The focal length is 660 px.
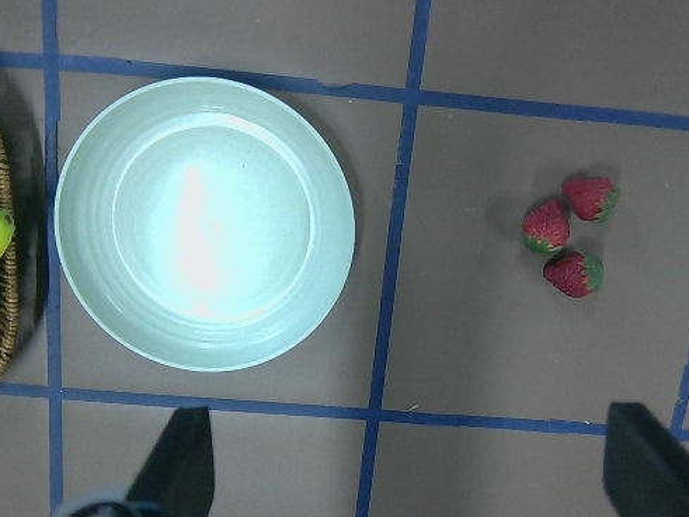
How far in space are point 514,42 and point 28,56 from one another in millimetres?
318

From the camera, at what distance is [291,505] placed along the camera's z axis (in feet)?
1.70

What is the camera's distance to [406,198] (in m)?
0.46

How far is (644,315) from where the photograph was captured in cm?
48.4

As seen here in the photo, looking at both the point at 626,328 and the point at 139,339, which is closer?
the point at 139,339

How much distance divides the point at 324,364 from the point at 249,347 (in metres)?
0.06

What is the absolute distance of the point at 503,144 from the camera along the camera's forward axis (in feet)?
1.48

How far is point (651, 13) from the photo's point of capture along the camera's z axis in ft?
1.41

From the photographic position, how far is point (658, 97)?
1.458 ft

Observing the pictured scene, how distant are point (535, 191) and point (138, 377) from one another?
0.32m

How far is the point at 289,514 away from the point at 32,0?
1.343 feet

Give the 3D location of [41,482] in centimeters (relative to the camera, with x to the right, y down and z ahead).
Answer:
(-23.2, 17.1, 50.7)

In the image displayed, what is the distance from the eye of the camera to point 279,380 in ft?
1.61

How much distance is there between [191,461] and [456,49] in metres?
0.37

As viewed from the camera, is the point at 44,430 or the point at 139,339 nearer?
the point at 139,339

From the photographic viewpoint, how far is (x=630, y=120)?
44.8 cm

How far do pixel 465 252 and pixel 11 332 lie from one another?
31.1 cm

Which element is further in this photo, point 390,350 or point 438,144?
point 390,350

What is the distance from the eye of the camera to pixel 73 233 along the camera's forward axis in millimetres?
439

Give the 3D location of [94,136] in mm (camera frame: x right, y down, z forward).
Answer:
(-159, -77, 422)

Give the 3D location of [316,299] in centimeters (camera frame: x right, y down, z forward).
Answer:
(-1.9, 2.9, 45.5)
